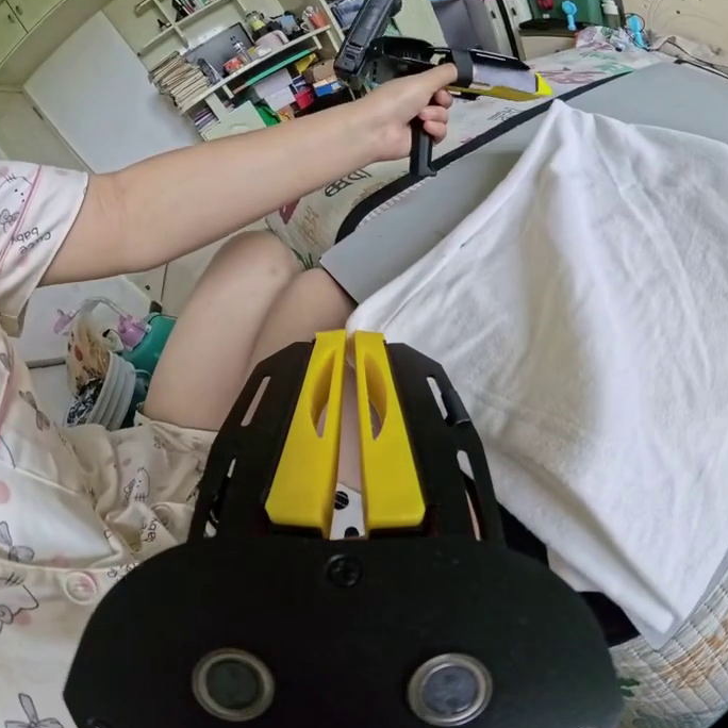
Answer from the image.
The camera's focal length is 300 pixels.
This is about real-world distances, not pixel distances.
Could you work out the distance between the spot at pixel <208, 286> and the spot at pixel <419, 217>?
approx 308 mm
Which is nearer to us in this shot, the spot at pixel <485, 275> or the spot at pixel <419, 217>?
The spot at pixel <485, 275> is the nearer one.
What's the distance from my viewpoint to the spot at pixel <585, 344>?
173 mm from the camera.
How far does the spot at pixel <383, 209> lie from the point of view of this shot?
Somewhere near 363 mm.
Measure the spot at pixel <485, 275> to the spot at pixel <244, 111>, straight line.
Around 2871 mm.
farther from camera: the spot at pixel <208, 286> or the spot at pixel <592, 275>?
Probably the spot at pixel <208, 286>.
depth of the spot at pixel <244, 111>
1887 mm, roughly.
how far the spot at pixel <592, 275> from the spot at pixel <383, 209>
It comes to 266 mm.
